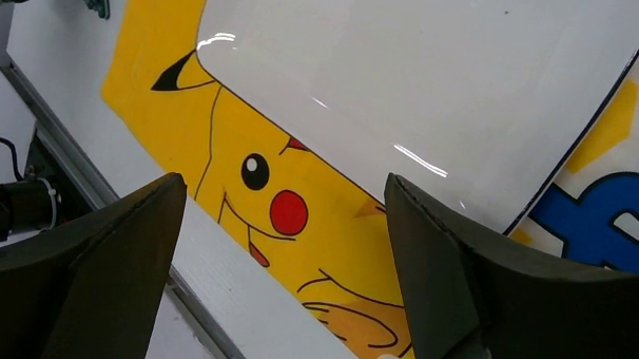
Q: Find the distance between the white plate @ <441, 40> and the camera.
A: About 21.4 cm
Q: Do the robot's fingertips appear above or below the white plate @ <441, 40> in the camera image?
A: Below
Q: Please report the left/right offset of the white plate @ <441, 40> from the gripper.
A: Right by 7.8 cm
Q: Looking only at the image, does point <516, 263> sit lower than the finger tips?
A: Yes
